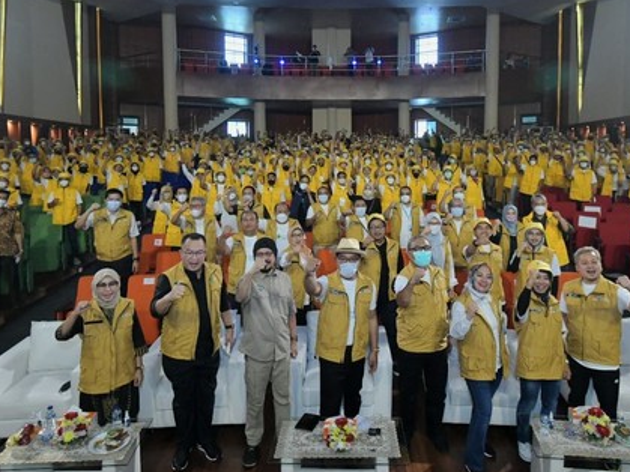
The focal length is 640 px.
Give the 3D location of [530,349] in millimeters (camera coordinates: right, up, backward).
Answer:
(1466, -773, -4300)

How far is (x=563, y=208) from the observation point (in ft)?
33.1

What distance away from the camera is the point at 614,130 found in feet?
64.3

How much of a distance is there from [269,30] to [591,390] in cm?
2647

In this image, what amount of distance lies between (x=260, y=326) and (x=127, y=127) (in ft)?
77.0

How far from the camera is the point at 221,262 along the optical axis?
693 centimetres

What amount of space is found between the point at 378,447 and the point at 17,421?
2.86 metres

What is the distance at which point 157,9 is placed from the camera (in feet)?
76.7

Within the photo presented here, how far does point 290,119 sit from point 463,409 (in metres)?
26.1

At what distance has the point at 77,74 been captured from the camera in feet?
72.9

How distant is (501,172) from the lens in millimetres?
13773

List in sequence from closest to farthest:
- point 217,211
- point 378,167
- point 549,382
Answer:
point 549,382, point 217,211, point 378,167

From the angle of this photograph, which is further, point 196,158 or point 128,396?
point 196,158

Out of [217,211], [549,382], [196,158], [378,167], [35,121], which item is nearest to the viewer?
[549,382]

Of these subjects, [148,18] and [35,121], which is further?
[148,18]

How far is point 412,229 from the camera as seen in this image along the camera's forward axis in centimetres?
819

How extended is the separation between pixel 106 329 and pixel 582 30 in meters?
21.9

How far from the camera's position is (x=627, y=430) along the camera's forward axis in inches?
155

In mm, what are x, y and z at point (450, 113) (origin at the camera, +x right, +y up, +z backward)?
(6049, 5470, -28392)

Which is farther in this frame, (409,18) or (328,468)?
(409,18)

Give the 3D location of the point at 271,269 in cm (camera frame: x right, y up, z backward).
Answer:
(-30, -24, -448)

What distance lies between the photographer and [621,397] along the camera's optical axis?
480 centimetres

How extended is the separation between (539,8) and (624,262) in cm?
1618
